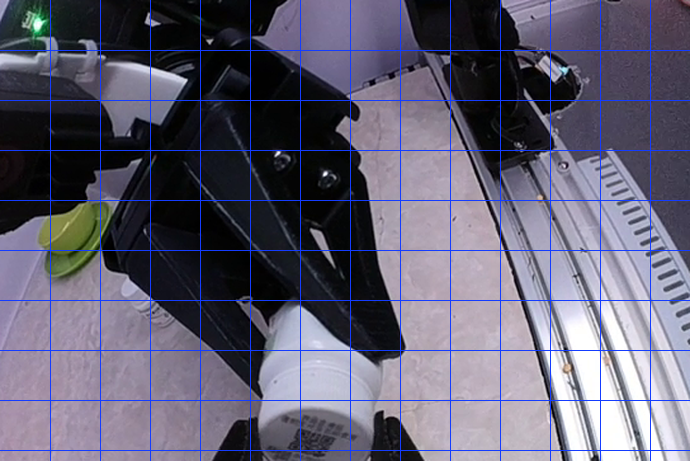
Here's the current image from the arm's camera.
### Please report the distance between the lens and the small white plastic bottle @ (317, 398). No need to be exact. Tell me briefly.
Looking through the camera, the small white plastic bottle @ (317, 398) is about 8 cm away.

